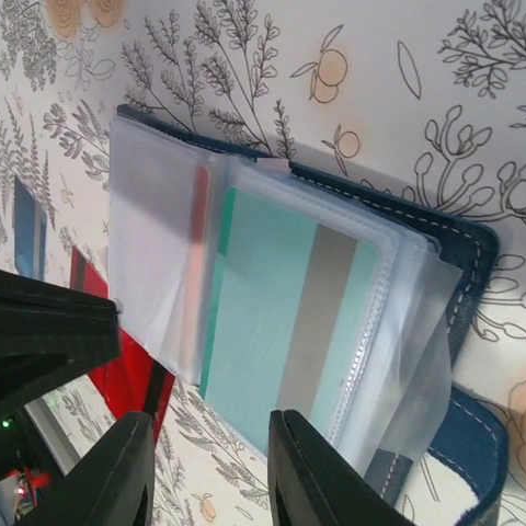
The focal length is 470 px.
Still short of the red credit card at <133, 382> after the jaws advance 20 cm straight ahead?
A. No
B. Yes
A

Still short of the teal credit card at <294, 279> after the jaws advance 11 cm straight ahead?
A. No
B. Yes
A

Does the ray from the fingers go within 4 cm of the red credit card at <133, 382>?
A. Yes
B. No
B

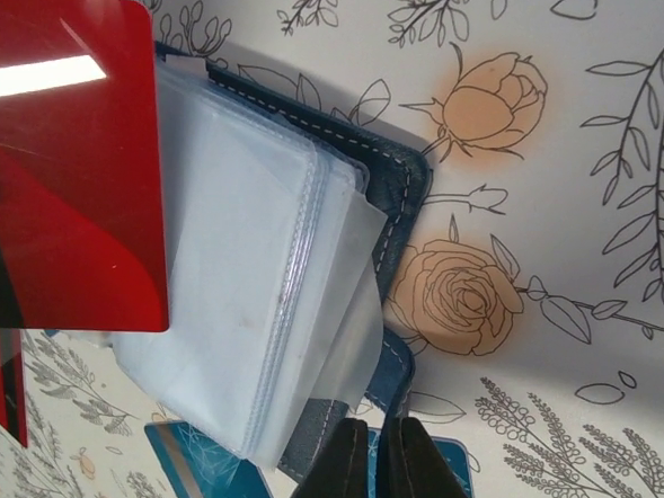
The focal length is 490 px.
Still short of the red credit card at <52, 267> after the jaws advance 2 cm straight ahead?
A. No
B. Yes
B

